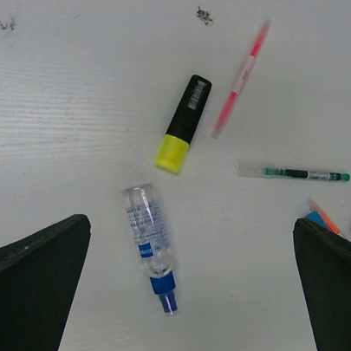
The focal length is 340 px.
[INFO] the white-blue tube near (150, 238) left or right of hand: left
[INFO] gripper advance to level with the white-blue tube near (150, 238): 0.080 meters
